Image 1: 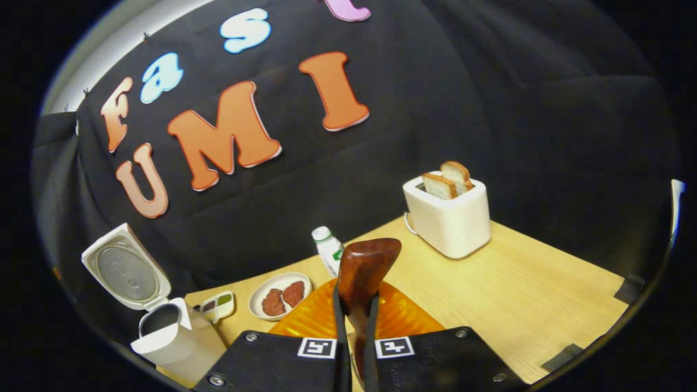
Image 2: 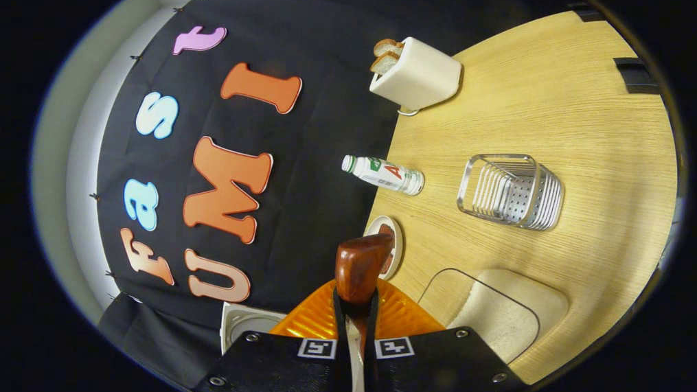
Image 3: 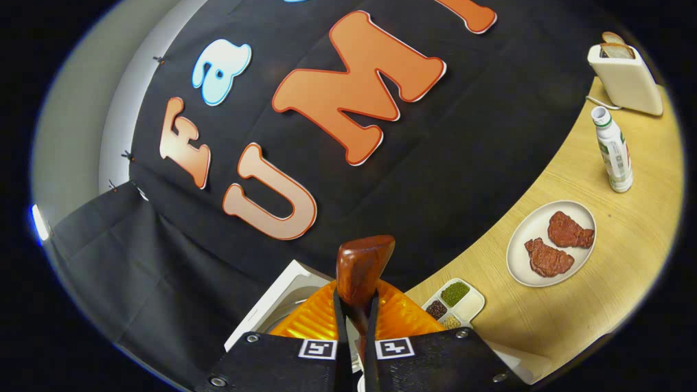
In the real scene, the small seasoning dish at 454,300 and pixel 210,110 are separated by 92.0 centimeters, point to point.
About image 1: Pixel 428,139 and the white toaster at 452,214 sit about 45.3 centimeters from each other.
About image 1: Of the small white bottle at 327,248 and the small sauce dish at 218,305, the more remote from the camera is the small sauce dish.
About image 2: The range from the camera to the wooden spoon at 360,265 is 10.3 centimeters.
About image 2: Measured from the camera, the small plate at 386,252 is 10.8 centimeters away.
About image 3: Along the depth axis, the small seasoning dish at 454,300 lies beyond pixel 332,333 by 35.2 centimeters.
